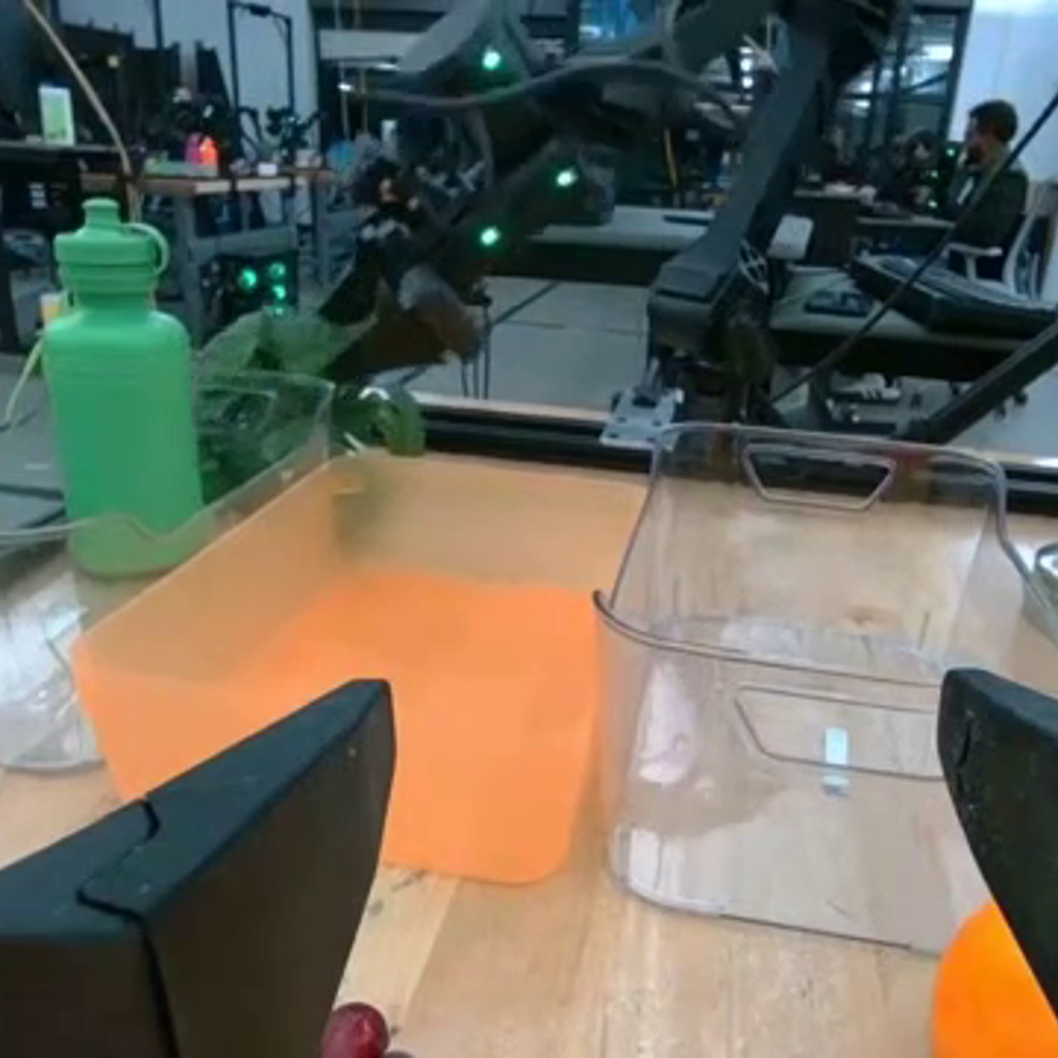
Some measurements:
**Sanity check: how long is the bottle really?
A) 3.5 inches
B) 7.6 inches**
B)

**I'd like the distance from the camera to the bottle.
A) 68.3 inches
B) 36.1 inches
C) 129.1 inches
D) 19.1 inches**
D)

